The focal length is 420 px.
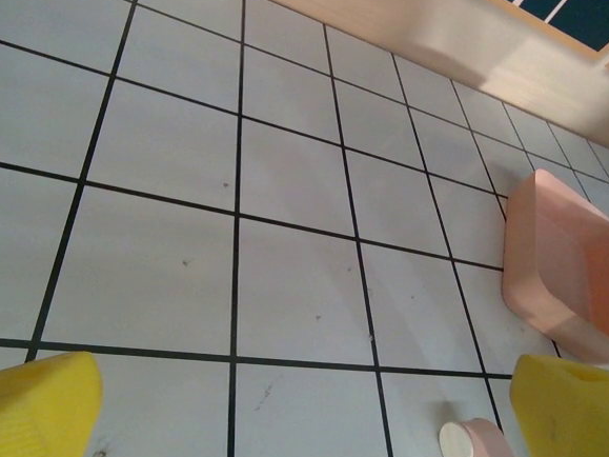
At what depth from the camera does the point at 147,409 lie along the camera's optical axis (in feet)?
0.68

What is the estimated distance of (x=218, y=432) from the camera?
21.5cm

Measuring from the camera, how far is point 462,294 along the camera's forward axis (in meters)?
0.35

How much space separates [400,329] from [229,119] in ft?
0.69

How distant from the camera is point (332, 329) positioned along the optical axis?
27.9 centimetres

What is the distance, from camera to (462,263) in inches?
14.78

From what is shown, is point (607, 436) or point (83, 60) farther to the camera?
point (83, 60)

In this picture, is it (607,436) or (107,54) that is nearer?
(607,436)

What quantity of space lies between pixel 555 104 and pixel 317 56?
0.42m

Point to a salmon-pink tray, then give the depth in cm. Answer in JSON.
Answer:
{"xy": [570, 273], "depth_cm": 44.5}

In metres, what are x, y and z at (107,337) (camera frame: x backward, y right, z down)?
(-0.214, -0.102, 0.056)

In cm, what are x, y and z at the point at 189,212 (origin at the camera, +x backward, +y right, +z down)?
(-27.5, -7.6, -1.1)

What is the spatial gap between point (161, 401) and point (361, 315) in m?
0.14

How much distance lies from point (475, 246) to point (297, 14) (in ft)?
1.06

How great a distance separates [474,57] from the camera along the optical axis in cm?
55.2

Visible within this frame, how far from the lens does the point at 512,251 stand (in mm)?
394

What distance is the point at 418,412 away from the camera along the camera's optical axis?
0.902 feet

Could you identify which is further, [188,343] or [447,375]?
[447,375]
